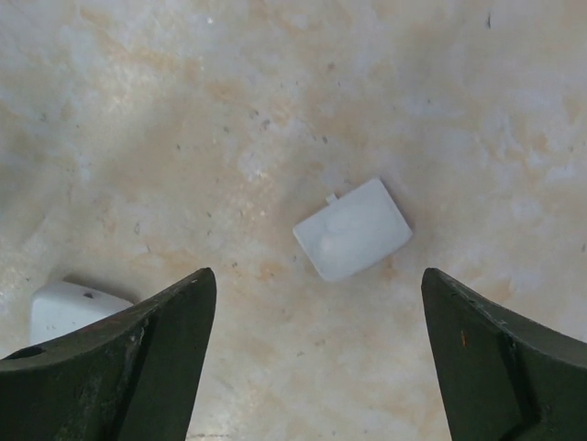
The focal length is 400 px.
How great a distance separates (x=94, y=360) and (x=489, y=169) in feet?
0.547

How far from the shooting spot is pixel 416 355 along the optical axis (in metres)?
0.204

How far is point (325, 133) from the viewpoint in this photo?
0.600 feet

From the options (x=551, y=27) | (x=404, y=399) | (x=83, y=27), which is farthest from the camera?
(x=404, y=399)

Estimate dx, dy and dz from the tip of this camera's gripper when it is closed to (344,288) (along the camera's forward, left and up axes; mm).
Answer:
(53, -17, -13)

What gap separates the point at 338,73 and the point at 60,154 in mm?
144

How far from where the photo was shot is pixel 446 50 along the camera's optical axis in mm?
164

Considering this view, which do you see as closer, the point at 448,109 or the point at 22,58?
the point at 448,109

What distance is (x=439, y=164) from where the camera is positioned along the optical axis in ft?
0.580

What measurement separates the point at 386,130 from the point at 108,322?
134 millimetres

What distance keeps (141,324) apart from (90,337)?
1.1 centimetres

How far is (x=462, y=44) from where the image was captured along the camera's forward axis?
0.533 feet

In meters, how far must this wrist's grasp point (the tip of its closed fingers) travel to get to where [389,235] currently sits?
0.056

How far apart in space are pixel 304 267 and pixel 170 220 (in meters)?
0.072

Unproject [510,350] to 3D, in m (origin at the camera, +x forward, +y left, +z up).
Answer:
(0.077, -0.044, -0.027)

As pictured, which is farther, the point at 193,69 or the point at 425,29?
the point at 193,69

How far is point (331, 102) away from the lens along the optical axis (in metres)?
0.179

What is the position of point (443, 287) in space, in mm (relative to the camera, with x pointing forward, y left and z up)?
(120, -47, -21)

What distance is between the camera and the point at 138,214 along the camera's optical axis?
211 mm

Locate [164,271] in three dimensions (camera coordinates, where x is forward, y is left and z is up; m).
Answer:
(0.217, 0.068, -0.027)

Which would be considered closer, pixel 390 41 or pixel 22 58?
pixel 390 41

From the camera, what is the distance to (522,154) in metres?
0.169

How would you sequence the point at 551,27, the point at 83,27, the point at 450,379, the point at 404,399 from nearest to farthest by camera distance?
the point at 450,379 < the point at 551,27 < the point at 83,27 < the point at 404,399

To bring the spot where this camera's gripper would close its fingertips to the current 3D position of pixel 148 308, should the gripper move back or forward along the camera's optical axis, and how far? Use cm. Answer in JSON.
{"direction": "back", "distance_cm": 4.3}

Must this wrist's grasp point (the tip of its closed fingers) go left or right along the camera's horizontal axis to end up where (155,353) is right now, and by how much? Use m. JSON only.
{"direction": "left", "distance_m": 0.043}

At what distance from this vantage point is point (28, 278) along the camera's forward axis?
0.765ft

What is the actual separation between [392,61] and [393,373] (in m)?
0.157
